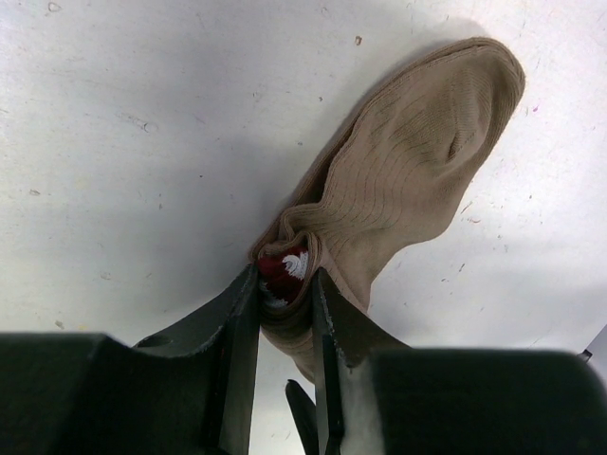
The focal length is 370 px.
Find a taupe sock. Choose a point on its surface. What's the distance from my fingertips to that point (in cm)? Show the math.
Where the fingertips would meet: at (287, 274), depth: about 14.9 cm
Taupe sock: at (384, 189), depth: about 15.8 cm
Forward = object depth - fingertip depth = 15.8 - 14.9 = 0.9 cm
Right of the fingertips: about 4.1 cm
Down from the fingertips: about -3.5 cm
Total distance = sqrt(forward^2 + right^2 + down^2) = sqrt(0.9^2 + 4.1^2 + (-3.5)^2) = 5.5 cm
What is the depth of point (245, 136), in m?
0.13
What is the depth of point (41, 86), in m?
0.09
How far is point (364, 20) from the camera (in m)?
0.12
